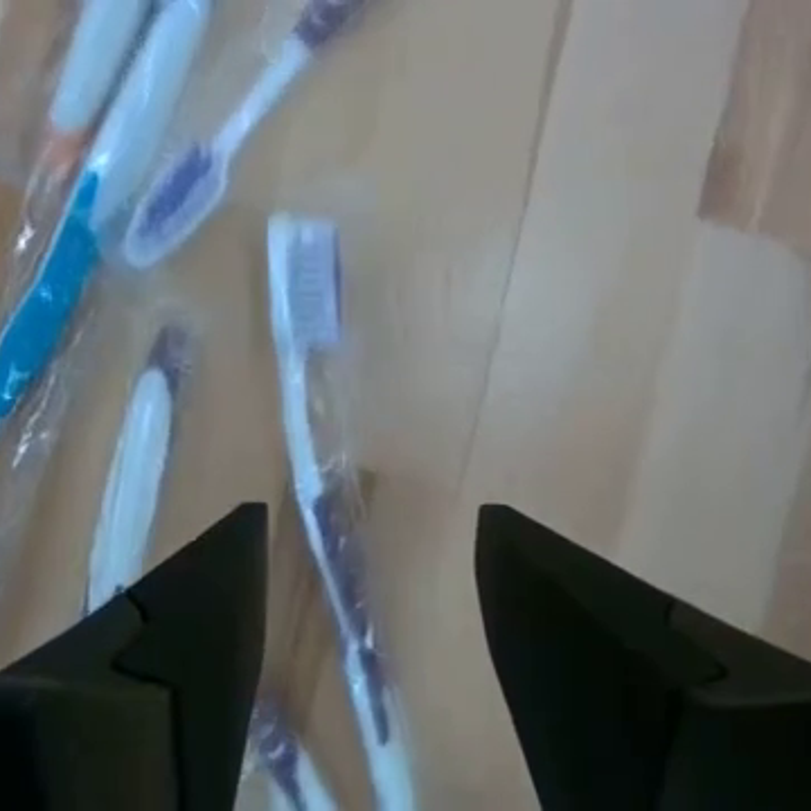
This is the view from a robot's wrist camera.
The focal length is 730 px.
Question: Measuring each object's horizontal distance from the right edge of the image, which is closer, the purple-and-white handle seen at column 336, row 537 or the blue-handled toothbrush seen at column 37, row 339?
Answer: The purple-and-white handle.

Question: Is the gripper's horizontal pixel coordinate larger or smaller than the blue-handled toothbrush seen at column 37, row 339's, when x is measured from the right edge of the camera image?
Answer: Smaller.

